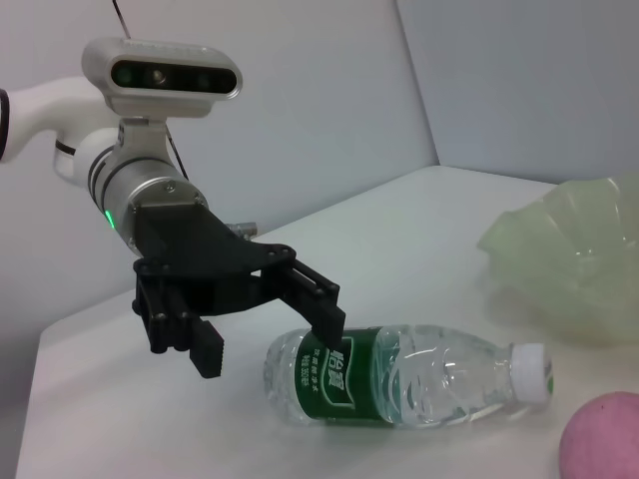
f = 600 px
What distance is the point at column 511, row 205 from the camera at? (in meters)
About 0.680 m.
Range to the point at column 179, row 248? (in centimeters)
About 31.2 cm.
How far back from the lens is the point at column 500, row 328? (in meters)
About 0.454 m.
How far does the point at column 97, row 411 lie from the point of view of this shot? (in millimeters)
About 524 mm.
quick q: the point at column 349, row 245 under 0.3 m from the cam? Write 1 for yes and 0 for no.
0
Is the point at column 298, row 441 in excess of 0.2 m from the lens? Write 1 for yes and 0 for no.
1
